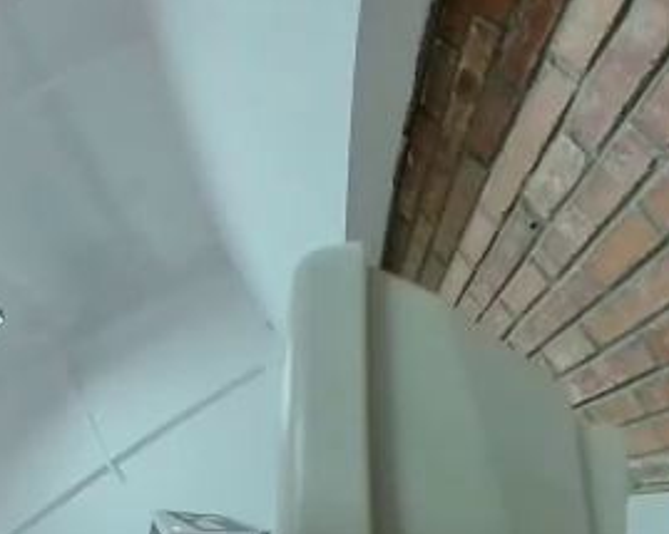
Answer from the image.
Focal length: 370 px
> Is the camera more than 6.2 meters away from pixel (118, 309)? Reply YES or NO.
NO
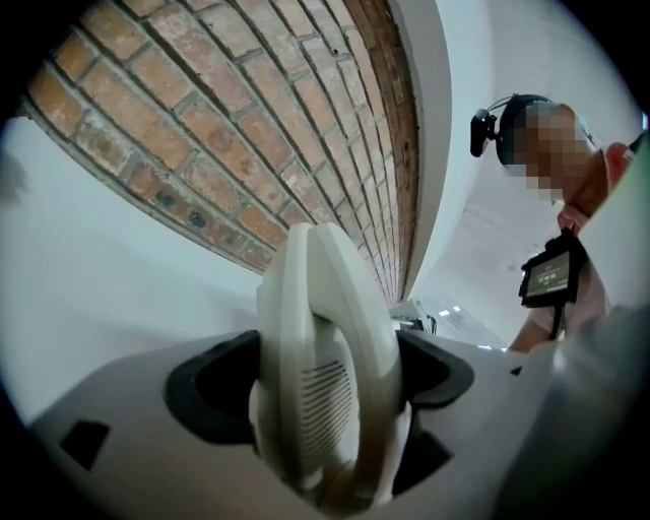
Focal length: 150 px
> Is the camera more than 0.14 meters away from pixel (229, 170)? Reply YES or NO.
YES
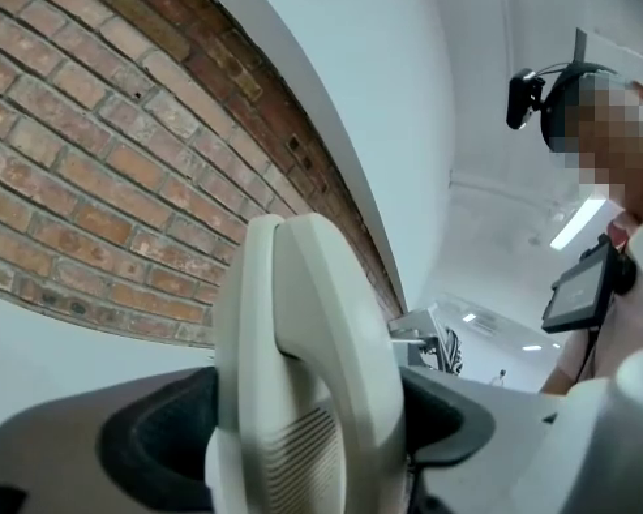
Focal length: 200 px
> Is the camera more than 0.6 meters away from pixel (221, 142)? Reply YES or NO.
NO
